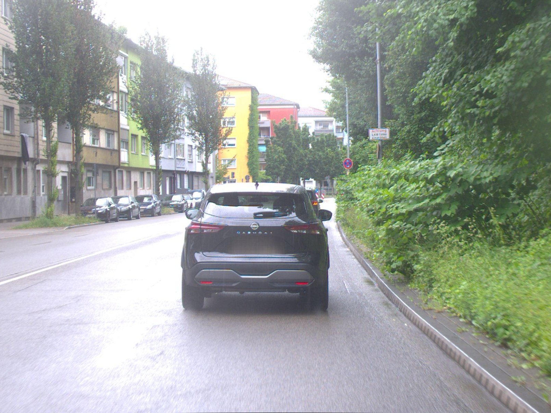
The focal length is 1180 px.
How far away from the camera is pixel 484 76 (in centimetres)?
1626

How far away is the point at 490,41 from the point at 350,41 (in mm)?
29520

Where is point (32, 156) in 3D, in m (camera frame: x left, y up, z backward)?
(13.08, 2.67, -63.51)

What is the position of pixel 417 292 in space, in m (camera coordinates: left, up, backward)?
(-1.92, -1.15, -15.88)

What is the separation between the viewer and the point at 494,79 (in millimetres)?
15057

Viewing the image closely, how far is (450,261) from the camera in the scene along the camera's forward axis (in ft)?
51.7

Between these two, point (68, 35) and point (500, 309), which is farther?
point (68, 35)

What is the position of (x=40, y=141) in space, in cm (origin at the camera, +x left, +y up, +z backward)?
(1282, 352, -6431)

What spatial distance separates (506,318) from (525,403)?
2462 mm

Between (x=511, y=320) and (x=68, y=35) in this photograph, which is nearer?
(x=511, y=320)

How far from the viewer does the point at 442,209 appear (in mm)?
16404

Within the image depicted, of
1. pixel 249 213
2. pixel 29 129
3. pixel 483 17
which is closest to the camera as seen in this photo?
pixel 249 213

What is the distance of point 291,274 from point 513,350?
153 inches

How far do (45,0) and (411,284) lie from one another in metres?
39.9

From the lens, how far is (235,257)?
44.2 ft

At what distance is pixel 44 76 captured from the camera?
53.4 metres

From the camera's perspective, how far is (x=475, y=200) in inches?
648

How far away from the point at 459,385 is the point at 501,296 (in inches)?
73.8

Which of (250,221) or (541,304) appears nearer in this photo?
(541,304)

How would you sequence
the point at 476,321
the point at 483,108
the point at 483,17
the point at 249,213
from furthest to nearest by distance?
the point at 483,108, the point at 483,17, the point at 249,213, the point at 476,321

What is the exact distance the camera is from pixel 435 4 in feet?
52.0

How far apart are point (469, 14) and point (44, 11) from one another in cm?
4142

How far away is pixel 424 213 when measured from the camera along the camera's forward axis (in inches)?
703
